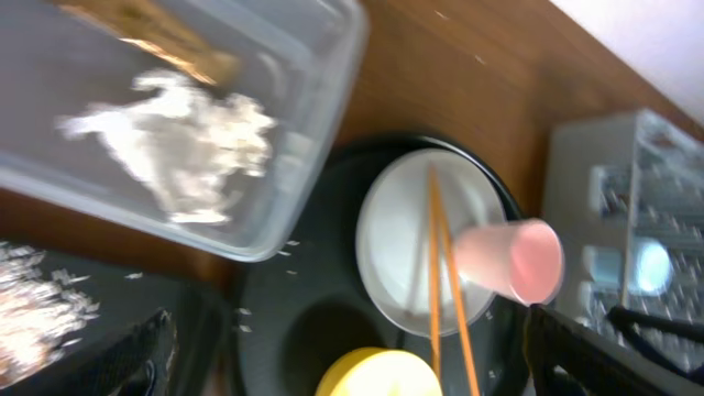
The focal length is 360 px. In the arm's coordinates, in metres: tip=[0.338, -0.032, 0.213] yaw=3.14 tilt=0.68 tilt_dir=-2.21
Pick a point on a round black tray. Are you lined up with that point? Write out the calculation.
Round black tray: pixel (309, 318)
Going straight down, the gripper lands at: (235, 256)
Gap right in the image ≈ 0.066 m
Gap up in the image ≈ -0.057 m
Image right, in the arm's axes = (cos(yaw), sin(yaw)) = (cos(3.14), sin(3.14)) = (-1.000, 0.002)
Image up, in the arm's axes = (-sin(yaw), cos(yaw)) = (-0.002, -1.000)
Move = gap right * image right + gap up * image up = 0.066 * (-1.000, 0.002) + (-0.057) * (-0.002, -1.000) = (-0.066, 0.057) m
Target = tip + move = (0.338, -0.032) + (-0.066, 0.057) = (0.272, 0.025) m
Length of the move = sqrt((-0.066)^2 + 0.057^2) = 0.087 m
Lined up (within 0.02 m)? 0.087 >= 0.02, so no
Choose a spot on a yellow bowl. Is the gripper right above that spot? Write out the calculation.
Yellow bowl: pixel (375, 372)
Going straight down, the gripper lands at: (235, 256)
Gap right in the image ≈ 0.110 m
Gap up in the image ≈ -0.096 m
Image right, in the arm's axes = (cos(yaw), sin(yaw)) = (cos(3.14), sin(3.14)) = (-1.000, 0.002)
Image up, in the arm's axes = (-sin(yaw), cos(yaw)) = (-0.002, -1.000)
Move = gap right * image right + gap up * image up = 0.110 * (-1.000, 0.002) + (-0.096) * (-0.002, -1.000) = (-0.110, 0.096) m
Target = tip + move = (0.338, -0.032) + (-0.110, 0.096) = (0.228, 0.064) m
Length of the move = sqrt((-0.110)^2 + 0.096^2) = 0.146 m
Lined up (within 0.02 m)? 0.146 >= 0.02, so no
